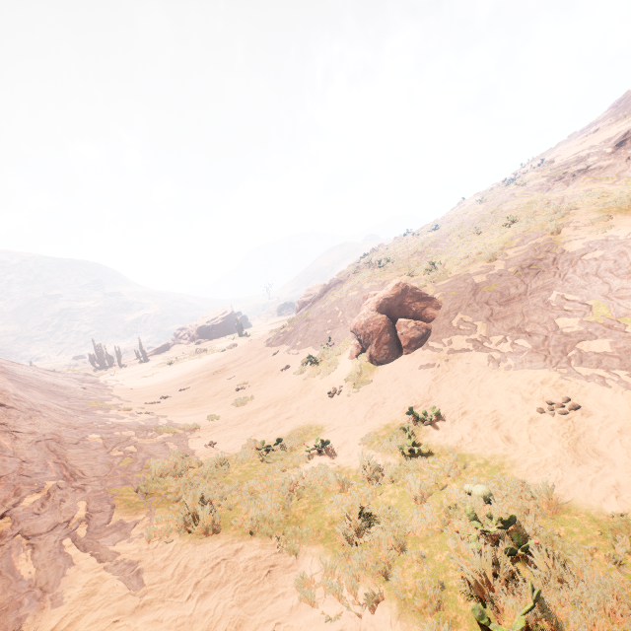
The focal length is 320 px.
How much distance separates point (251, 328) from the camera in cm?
6031

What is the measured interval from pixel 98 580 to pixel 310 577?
298 centimetres

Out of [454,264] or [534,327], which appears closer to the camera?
[534,327]

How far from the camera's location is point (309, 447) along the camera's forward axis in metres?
8.16

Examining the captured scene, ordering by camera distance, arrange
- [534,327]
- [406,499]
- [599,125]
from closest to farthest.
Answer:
[406,499] → [534,327] → [599,125]

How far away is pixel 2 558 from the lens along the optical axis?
4500mm

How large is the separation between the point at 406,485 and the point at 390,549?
138 cm

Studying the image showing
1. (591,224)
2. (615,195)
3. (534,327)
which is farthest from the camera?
(615,195)

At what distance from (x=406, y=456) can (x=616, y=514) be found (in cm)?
333

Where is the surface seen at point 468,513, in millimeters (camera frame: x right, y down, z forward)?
(2297, 2961, 4727)

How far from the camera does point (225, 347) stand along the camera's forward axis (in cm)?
3909

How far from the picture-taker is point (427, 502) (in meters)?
5.50

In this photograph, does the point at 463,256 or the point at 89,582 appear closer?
the point at 89,582

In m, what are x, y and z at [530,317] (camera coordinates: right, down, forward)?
(6.47, 0.07, 9.47)

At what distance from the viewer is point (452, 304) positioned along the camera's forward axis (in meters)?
12.6

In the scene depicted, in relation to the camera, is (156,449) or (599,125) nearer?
(156,449)

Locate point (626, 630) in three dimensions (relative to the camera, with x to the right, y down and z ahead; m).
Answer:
(3.06, 3.10, 3.11)

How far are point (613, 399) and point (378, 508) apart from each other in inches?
209

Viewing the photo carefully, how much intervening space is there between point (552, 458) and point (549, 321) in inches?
185

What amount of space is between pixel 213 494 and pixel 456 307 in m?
10.4

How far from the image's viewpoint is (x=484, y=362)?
30.5 feet

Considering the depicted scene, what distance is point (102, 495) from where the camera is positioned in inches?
238

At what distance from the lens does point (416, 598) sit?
3891 millimetres
